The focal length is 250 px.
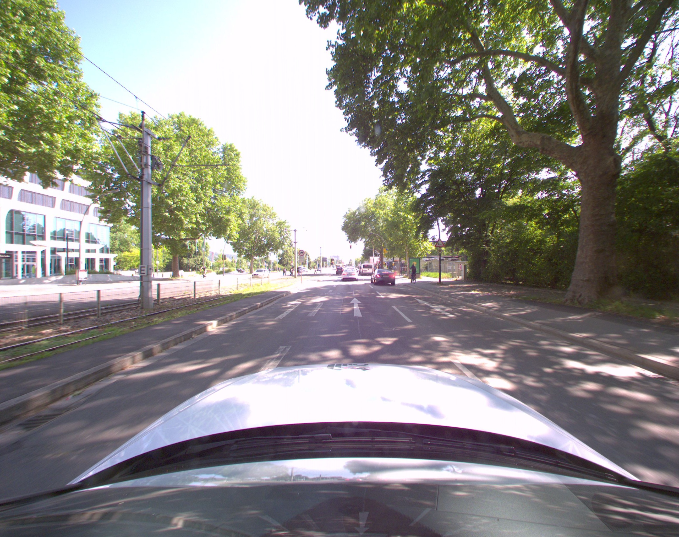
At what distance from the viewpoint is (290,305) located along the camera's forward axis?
34.7 feet

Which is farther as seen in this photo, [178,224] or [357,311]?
[178,224]

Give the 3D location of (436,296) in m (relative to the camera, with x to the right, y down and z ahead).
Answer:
(4.90, 1.53, 13.53)

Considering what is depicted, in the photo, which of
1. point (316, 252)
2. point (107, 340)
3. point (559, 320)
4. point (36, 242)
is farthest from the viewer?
point (316, 252)

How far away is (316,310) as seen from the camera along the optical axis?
9027 millimetres

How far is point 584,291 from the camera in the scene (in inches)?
300

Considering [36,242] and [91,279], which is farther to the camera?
[36,242]

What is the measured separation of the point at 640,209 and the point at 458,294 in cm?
700

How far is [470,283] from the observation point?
2018cm

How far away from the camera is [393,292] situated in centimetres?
1548

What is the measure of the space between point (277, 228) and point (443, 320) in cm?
5656

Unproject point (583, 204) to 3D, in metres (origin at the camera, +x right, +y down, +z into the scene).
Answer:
(7.43, -1.90, 7.88)

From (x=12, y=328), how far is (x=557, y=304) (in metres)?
15.8

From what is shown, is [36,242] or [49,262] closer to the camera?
[36,242]

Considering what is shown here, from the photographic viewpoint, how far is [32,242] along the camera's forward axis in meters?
38.0

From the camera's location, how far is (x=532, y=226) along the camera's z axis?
13667mm

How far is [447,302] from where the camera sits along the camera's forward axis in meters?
11.0

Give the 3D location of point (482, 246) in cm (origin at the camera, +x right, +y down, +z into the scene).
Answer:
(1085, -157, 1999)

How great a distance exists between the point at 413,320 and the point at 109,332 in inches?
316

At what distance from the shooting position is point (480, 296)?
37.4ft

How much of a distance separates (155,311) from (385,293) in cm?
1097

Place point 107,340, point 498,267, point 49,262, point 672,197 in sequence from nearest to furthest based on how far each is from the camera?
1. point 107,340
2. point 672,197
3. point 498,267
4. point 49,262

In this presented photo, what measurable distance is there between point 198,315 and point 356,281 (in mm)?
19994
